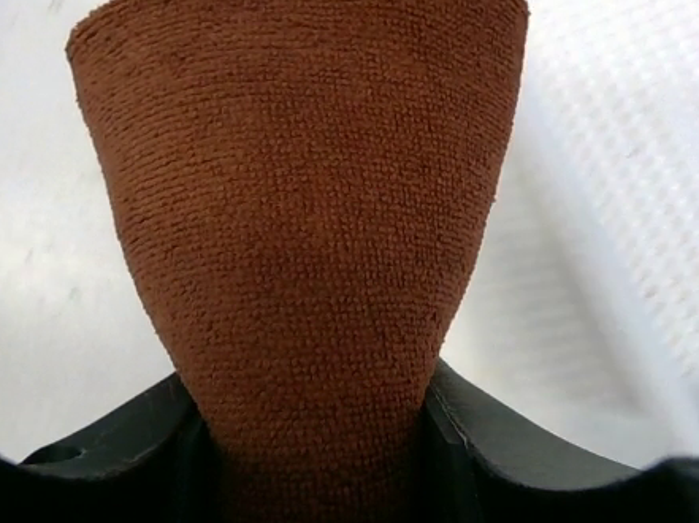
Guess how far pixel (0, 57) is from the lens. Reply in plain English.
Close to 34.4 cm.
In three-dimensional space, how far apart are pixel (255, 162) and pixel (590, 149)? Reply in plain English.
They're about 31.4 cm apart.
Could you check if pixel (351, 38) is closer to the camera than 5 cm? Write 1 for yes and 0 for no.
0
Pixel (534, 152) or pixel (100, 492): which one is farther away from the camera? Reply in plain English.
Pixel (534, 152) is further away.
